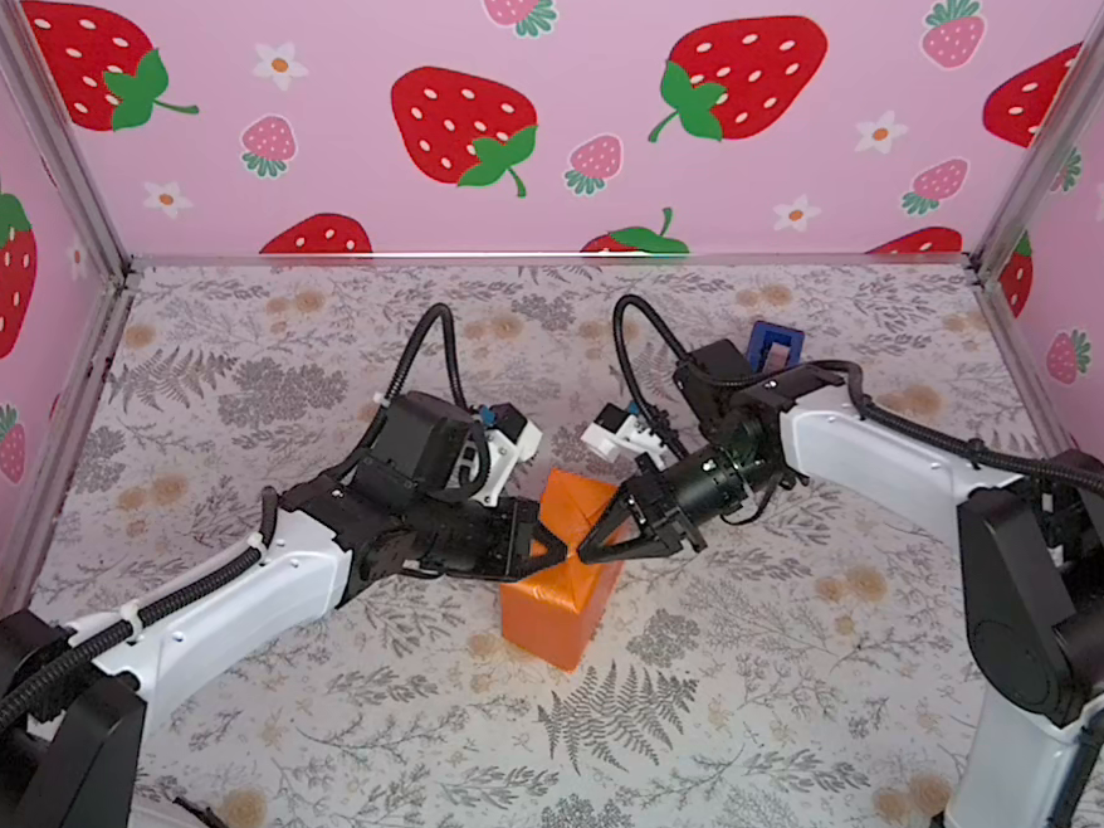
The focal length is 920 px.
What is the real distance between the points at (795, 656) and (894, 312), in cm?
50.8
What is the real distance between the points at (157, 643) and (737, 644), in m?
0.609
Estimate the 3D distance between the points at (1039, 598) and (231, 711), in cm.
69.0
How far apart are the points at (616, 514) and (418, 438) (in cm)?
23.7
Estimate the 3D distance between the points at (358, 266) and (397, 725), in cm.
61.8
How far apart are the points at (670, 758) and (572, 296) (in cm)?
58.2
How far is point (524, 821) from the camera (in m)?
0.804
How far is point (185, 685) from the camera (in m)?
0.500
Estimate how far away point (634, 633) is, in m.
0.915
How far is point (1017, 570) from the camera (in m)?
0.502
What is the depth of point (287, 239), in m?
1.256
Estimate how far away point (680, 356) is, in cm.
81.0
